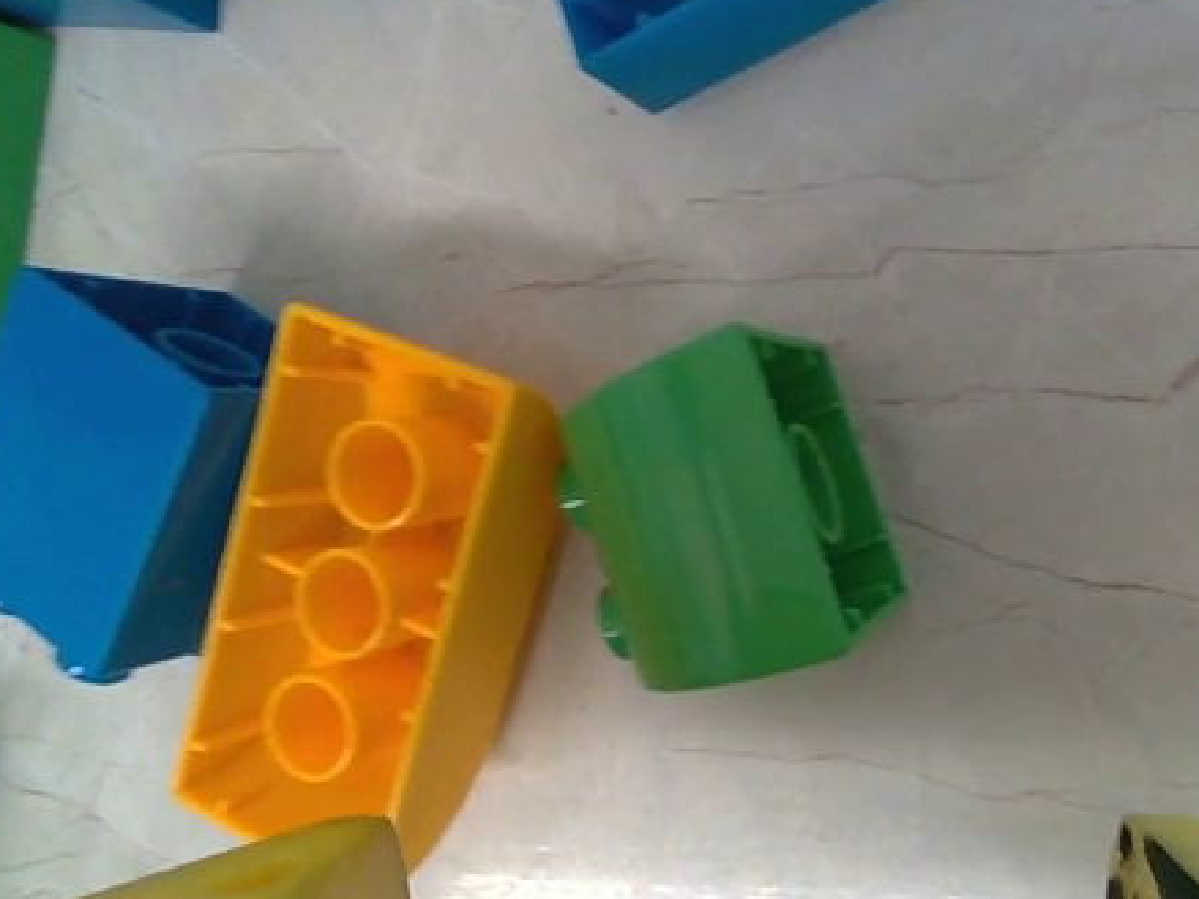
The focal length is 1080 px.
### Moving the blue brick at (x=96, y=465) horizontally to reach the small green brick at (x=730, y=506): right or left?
Right.

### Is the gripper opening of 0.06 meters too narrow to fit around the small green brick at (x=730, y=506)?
Nope.

